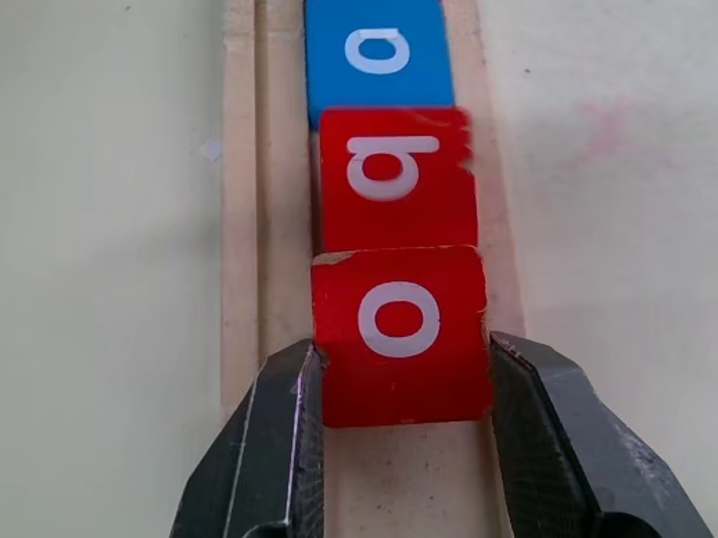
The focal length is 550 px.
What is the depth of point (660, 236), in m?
0.12
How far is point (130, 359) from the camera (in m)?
0.11
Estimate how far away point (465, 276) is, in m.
0.10
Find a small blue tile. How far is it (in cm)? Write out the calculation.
Location: (417, 79)
Edges: (307, 62), (447, 45)
Apparent span = √((447 - 307)² + (62 - 45)²) = 141 px
True span ≈ 3.1 cm
Distance = focal length · true span / apparent span = 550 · 3.1 / 141 = 12.1 cm
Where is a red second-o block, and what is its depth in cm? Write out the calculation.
Location: (398, 312)
Edges: (396, 250), (407, 423)
Apparent span = √((407 - 396)² + (423 - 250)²) = 173 px
True span ≈ 3.1 cm
Distance = focal length · true span / apparent span = 550 · 3.1 / 173 = 9.9 cm
